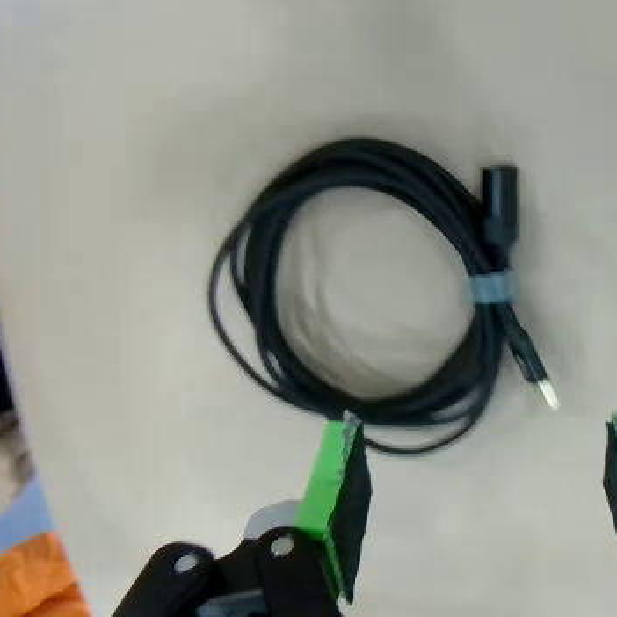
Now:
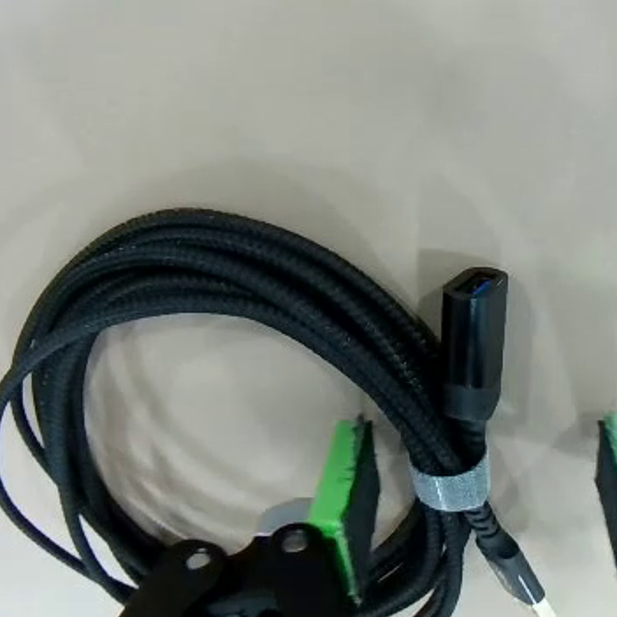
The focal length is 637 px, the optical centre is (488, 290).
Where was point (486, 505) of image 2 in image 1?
[508, 303]
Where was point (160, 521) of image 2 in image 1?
[311, 350]
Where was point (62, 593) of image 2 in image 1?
[222, 430]
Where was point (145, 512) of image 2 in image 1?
[302, 343]
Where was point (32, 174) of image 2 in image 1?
[268, 123]
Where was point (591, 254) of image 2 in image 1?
[566, 157]
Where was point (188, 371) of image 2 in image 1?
[347, 234]
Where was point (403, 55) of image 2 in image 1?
[465, 59]
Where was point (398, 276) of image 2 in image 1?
[465, 173]
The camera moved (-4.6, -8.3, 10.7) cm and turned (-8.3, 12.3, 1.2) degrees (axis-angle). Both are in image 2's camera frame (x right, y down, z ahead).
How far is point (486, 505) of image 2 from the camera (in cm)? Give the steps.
Same point in image 1: (508, 303)
Lens distortion: too large to triangulate
Estimated depth ≈ 14.6 cm
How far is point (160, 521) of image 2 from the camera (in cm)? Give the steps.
Same point in image 1: (311, 350)
Lens distortion: too large to triangulate
Estimated depth ≈ 17.1 cm
